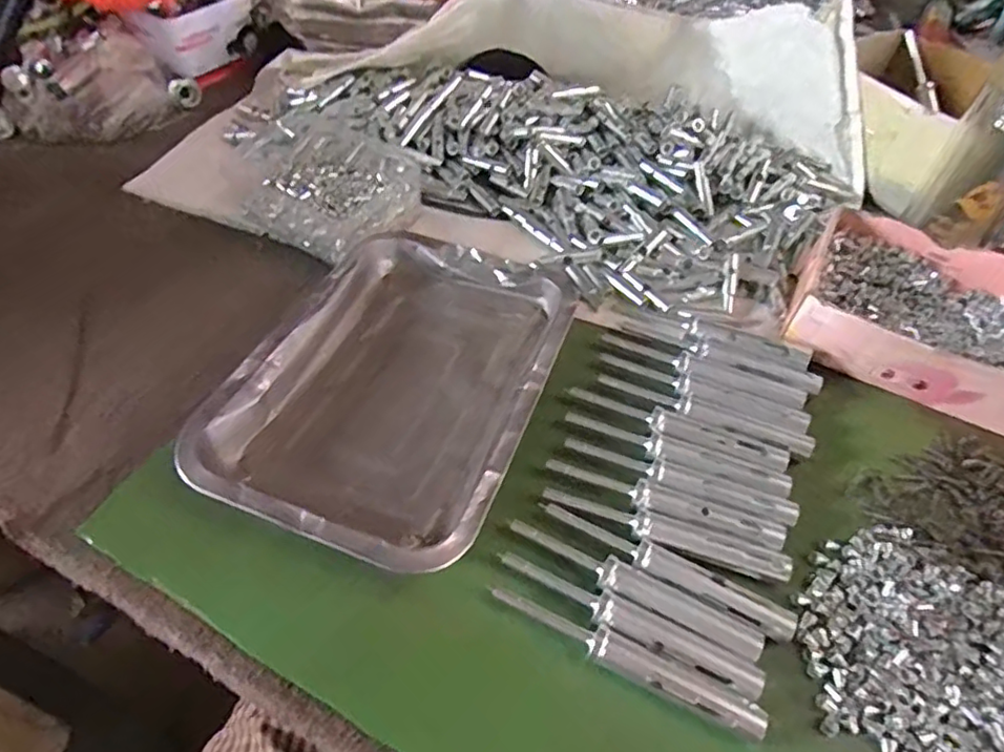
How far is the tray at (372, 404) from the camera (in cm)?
42.5
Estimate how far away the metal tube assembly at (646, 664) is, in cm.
31.9
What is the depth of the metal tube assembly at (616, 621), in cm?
33.0
